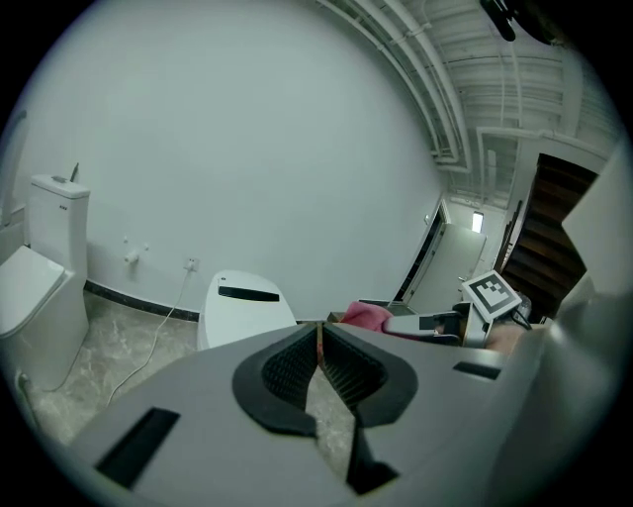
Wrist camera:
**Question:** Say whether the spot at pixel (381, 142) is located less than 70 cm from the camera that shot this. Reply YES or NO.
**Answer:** NO

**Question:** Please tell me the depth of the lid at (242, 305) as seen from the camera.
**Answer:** ~56.8 cm

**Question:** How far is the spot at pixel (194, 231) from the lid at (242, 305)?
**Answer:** ~49.2 cm

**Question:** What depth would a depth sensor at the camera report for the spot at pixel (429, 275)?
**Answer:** ~259.6 cm

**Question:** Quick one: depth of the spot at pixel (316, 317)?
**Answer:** ~137.8 cm

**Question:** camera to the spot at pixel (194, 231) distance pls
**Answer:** ~66.6 cm

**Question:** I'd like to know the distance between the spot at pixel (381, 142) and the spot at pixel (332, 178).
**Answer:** ~61.7 cm

